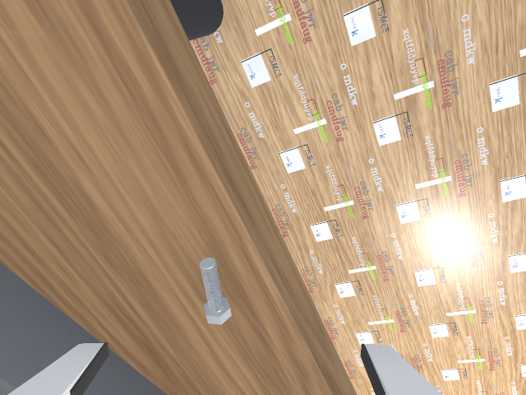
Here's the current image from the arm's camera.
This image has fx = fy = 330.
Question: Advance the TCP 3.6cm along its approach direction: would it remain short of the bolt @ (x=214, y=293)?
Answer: No.

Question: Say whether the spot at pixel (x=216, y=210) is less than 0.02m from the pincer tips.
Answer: No.

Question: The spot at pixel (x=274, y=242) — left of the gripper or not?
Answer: No.

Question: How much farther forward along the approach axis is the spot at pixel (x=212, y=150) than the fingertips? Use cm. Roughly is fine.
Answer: Around 2cm to go.

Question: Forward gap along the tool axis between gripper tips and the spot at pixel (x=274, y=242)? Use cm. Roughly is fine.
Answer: 4cm more.

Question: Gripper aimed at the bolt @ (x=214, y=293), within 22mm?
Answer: Yes.

